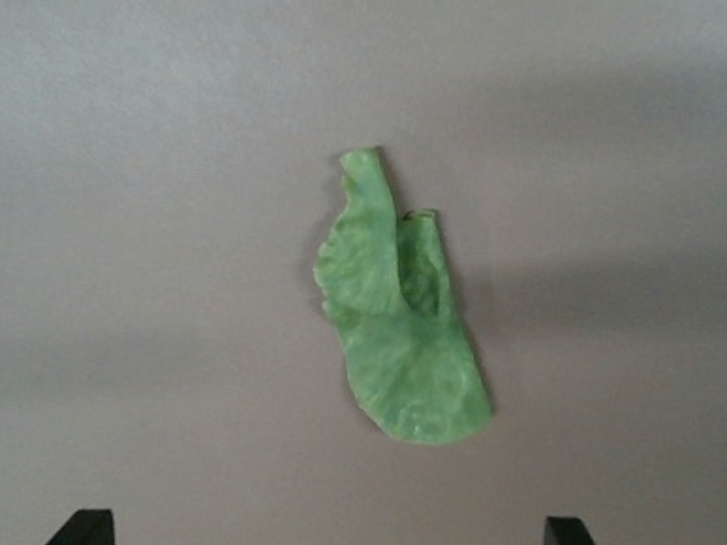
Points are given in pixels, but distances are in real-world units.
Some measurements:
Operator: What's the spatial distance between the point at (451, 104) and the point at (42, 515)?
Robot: roughly 30.6 cm
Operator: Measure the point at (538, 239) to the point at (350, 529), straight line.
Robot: roughly 18.2 cm
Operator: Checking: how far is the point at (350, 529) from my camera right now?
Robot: roughly 38.6 cm
